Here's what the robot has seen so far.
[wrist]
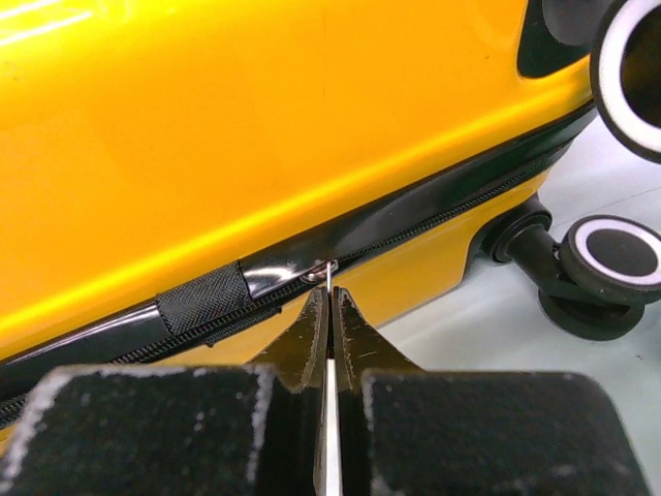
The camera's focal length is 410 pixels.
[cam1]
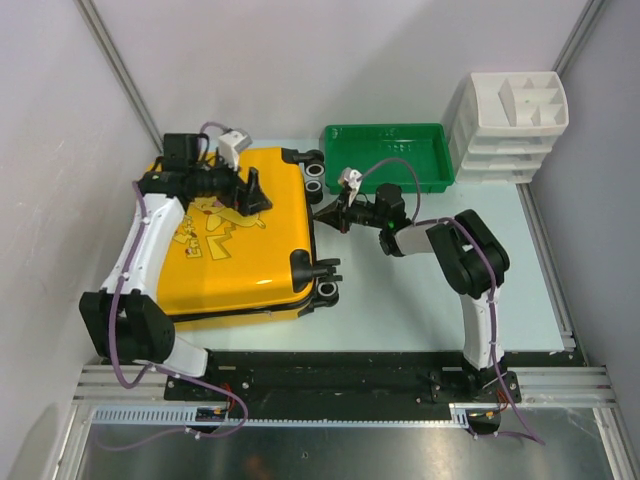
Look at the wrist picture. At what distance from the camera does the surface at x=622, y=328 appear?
Looks like 0.228 m.

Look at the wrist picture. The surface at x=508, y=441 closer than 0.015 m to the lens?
No

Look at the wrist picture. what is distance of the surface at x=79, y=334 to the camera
That's 0.145 m.

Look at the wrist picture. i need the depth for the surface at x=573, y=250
That's 0.216 m.

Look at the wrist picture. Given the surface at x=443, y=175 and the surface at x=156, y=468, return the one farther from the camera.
The surface at x=443, y=175 is more distant.

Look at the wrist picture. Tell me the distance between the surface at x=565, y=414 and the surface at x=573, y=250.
It comes to 0.214 m.

